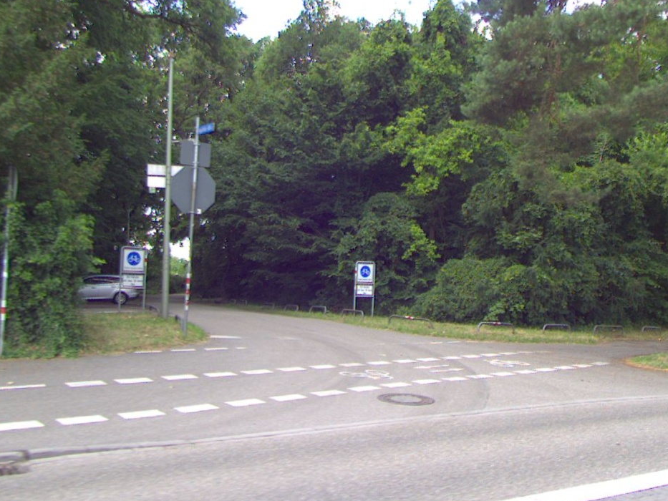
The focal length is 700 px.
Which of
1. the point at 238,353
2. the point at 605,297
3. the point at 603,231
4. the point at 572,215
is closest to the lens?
the point at 238,353

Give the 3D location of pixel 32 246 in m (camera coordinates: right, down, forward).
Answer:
(-4.86, -0.06, 11.25)

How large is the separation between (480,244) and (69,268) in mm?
18506

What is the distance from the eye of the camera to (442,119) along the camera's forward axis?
1110 inches

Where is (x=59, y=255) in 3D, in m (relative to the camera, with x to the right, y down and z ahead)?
(-4.45, 0.07, 11.32)

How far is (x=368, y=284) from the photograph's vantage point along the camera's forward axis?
23.8m

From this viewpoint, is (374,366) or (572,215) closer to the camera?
(374,366)

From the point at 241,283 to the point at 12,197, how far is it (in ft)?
129

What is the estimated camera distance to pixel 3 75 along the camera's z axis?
1151 cm

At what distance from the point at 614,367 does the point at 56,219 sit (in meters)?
10.6

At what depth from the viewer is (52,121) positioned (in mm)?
11031

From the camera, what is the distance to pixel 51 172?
13.2 metres

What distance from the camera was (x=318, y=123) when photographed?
1160 inches

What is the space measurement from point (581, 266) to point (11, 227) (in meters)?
19.3

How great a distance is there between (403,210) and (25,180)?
689 inches

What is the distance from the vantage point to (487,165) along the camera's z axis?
1112 inches

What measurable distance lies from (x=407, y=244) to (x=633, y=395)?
695 inches

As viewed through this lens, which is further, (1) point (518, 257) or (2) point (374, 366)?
(1) point (518, 257)

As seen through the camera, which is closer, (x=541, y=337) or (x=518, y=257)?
(x=541, y=337)

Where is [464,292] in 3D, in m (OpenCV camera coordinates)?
(4.66, 1.44, 25.32)

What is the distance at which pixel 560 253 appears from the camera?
78.9 feet

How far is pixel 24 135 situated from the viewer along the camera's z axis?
1076cm

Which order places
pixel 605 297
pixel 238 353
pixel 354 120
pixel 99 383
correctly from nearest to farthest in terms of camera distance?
pixel 99 383
pixel 238 353
pixel 605 297
pixel 354 120
